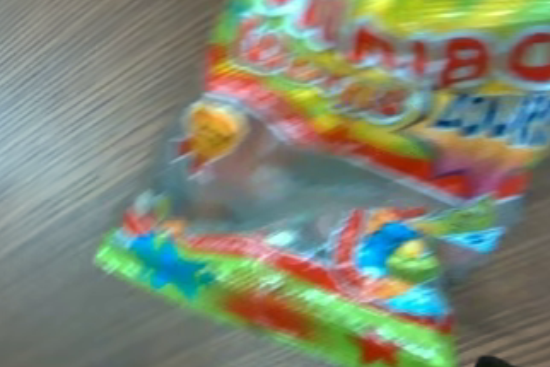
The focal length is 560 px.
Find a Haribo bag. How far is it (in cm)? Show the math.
Position in the image: (407, 70)
Endpoints: (220, 18), (538, 161)
Span in the image = sqrt((538 - 220)^2 + (161 - 18)^2) = 349 px
True span ≈ 12.4 cm
Distance from the camera = focal length * true span / span in the image = 560 * 12.4 / 349 = 19.9 cm
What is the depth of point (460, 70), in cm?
18.6
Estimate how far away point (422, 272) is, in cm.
19.7
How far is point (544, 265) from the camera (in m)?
0.209
